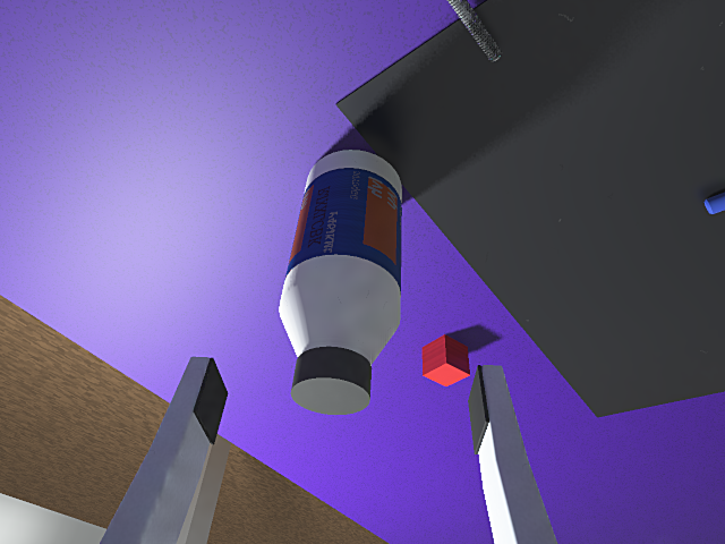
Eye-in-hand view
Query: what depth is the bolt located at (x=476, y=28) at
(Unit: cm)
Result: ~18.7 cm
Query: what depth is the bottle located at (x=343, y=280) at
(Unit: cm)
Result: ~18.5 cm
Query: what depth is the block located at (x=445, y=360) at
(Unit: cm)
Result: ~34.5 cm
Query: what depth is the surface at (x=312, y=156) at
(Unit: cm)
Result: ~24.7 cm
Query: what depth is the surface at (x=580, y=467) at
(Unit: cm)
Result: ~54.2 cm
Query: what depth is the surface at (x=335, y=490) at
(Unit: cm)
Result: ~65.9 cm
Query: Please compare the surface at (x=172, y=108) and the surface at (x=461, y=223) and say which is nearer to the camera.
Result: The surface at (x=172, y=108)
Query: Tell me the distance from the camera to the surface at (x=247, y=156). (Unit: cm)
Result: ~25.0 cm
